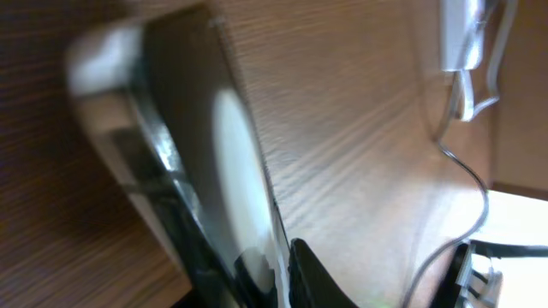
- Does the extended centerline of the gripper come within 4 centimetres of the phone?
- No.
- How far must I push the gripper forward so the fingertips line up with the phone (centimetres)?
- 1.4 centimetres.
